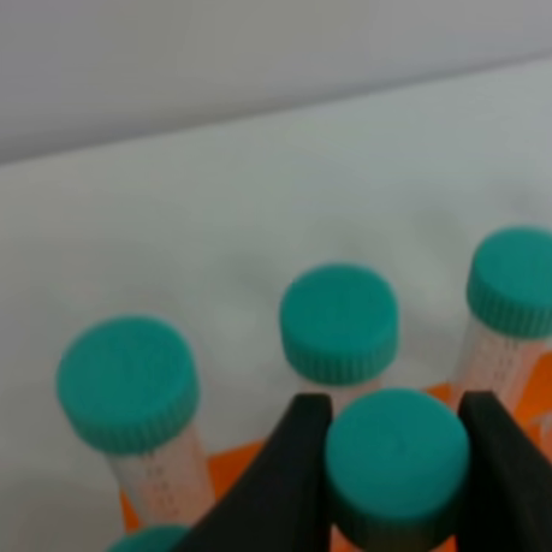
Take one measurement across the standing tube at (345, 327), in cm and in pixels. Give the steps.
True size ≈ 2.2 cm
Edges: (289, 362), (395, 297)
Size in the image = √((395 − 289)² + (362 − 297)²) = 124 px
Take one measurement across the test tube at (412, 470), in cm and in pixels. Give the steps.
True size ≈ 1.9 cm
Edges: (326, 470), (469, 470)
Size in the image = 469 − 326 = 143 px
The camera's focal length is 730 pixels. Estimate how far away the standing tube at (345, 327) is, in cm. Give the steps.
Depth = focal length × true size / size in the image = 730 × 2.2 / 124 = 13.0 cm
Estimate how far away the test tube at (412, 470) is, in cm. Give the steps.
Depth = focal length × true size / size in the image = 730 × 1.9 / 143 = 9.7 cm
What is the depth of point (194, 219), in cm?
31.0
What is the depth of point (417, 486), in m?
0.095
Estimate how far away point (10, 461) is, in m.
0.238
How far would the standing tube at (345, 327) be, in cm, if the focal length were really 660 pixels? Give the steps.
Depth = focal length × true size / size in the image = 660 × 2.2 / 124 = 11.7 cm
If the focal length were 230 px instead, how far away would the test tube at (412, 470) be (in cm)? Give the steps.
Depth = focal length × true size / size in the image = 230 × 1.9 / 143 = 3.1 cm
